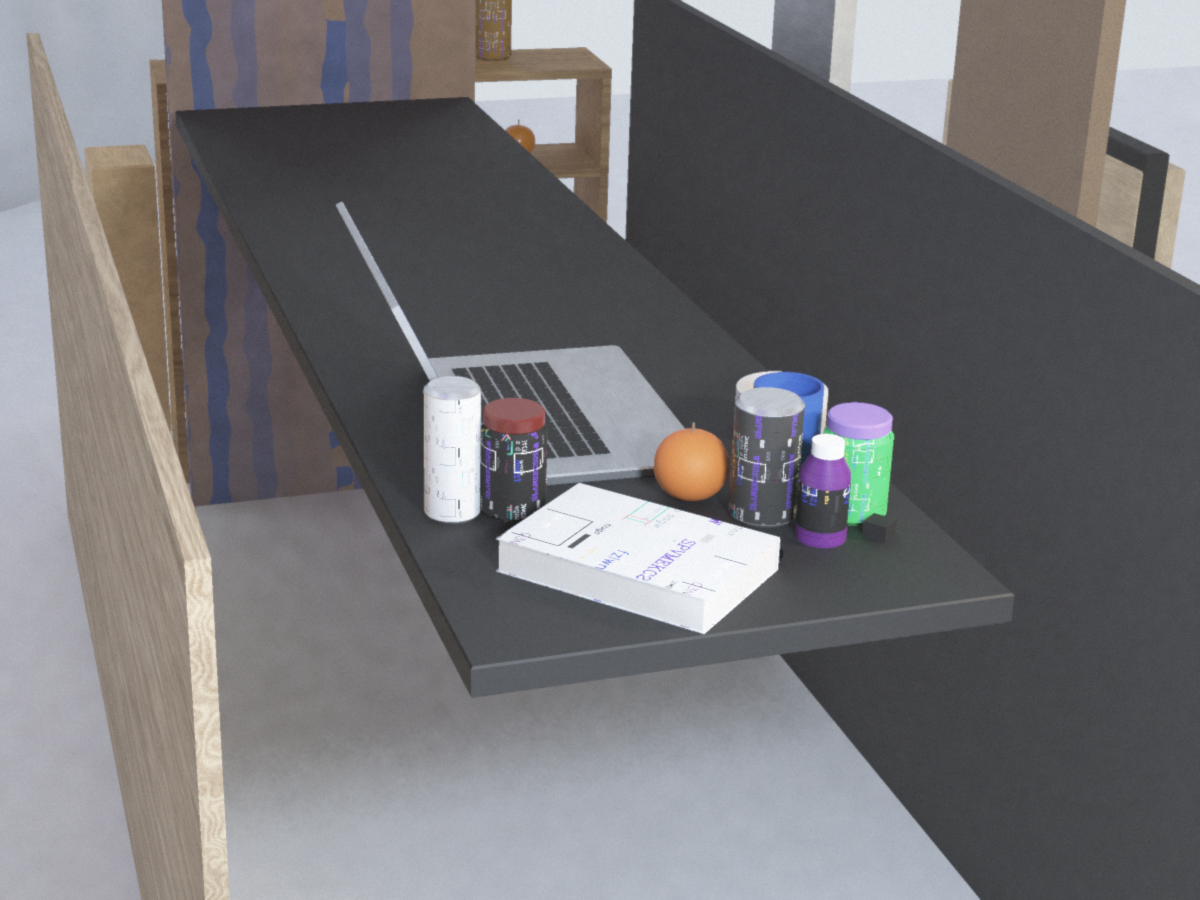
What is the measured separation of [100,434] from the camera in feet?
7.77

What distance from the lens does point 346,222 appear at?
209.5 centimetres

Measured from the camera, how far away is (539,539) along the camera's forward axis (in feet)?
5.86

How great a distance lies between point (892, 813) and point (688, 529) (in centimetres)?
108.7

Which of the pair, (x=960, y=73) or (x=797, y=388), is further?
(x=960, y=73)

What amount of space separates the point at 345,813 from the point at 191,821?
1.05m

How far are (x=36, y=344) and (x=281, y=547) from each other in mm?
1172

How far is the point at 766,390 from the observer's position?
1.90m

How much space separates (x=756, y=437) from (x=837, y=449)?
3.08 inches

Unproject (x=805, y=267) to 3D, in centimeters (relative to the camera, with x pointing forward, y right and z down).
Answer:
(291.1, 30.2, -26.8)

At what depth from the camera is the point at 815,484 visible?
1841 mm

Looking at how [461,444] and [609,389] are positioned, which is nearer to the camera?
[461,444]

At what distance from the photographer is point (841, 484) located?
1841 mm

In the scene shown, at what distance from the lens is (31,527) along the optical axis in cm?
350.0

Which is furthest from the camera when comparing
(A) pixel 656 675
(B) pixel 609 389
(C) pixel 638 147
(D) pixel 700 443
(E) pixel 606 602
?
(C) pixel 638 147

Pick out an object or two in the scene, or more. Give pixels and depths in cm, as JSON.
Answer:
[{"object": "laptop", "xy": [574, 392], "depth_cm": 217.2}, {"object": "jar", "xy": [864, 455], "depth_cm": 187.4}]

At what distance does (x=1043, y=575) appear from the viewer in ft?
7.68

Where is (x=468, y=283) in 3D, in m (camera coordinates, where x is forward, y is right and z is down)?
(2.537, -0.168, -0.213)
